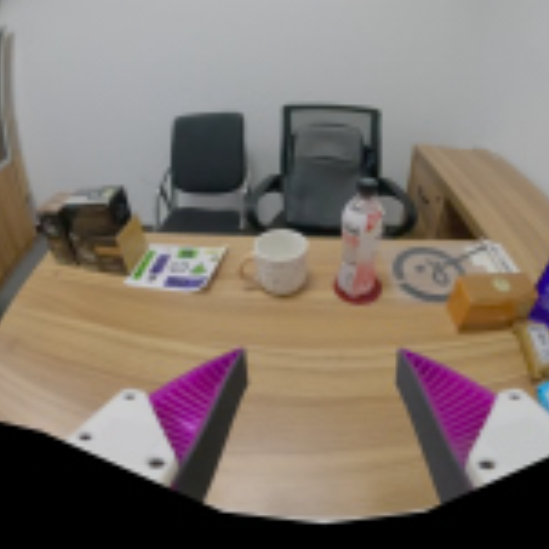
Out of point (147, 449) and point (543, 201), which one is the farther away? Point (543, 201).
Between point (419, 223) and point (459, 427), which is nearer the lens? Point (459, 427).
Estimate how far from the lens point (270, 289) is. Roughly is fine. 22 in.
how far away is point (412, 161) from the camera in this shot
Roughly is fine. 50 in.
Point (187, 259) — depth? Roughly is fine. 26 in.
